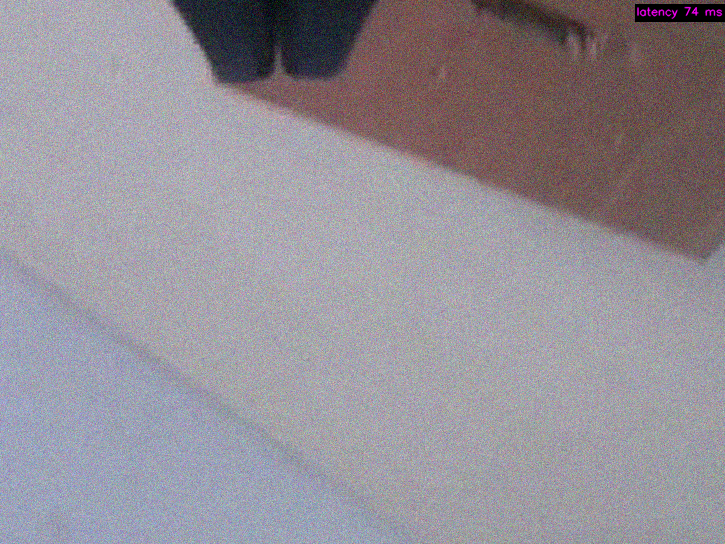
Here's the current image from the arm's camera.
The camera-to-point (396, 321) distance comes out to 0.650 m.
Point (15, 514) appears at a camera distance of 0.535 m.
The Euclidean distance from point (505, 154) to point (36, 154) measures 0.292 m.
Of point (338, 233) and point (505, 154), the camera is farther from point (338, 233).
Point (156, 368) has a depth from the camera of 0.655 m.
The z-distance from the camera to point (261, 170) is 0.585 m.
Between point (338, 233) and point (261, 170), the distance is 0.054 m.
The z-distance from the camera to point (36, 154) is 0.598 m.
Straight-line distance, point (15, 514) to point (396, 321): 0.234 m.
